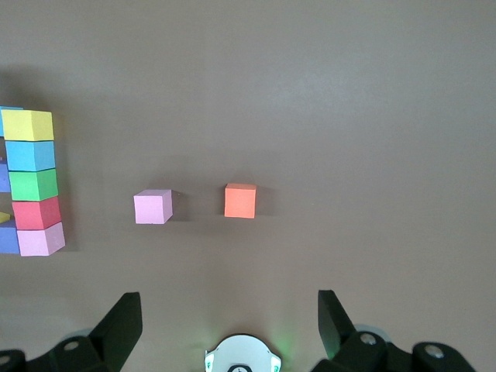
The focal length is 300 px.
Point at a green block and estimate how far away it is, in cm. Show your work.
Location: (32, 186)
Opposite edges: (32, 172), (35, 200)
Size in the image = √((35 - 32)² + (200 - 172)²) = 28 px
Physical size ≈ 6.0 cm
Distance from the camera = focal length × physical size / size in the image = 300 × 6.0 / 28 = 64.3 cm
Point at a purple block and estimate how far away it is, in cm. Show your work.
Location: (152, 203)
Opposite edges: (135, 206), (171, 206)
Size in the image = 171 - 135 = 36 px
Physical size ≈ 7.5 cm
Distance from the camera = focal length × physical size / size in the image = 300 × 7.5 / 36 = 62.5 cm
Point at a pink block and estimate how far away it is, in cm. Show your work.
Location: (35, 242)
Opposite edges: (39, 230), (44, 255)
Size in the image = √((44 - 39)² + (255 - 230)²) = 25 px
Physical size ≈ 5.7 cm
Distance from the camera = focal length × physical size / size in the image = 300 × 5.7 / 25 = 68.4 cm
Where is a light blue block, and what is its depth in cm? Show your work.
Location: (26, 156)
Opposite edges: (30, 142), (30, 170)
Size in the image = 170 - 142 = 28 px
Physical size ≈ 5.9 cm
Distance from the camera = focal length × physical size / size in the image = 300 × 5.9 / 28 = 63.2 cm
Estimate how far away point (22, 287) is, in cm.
73.7
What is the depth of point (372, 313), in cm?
71.3
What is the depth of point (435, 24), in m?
0.582
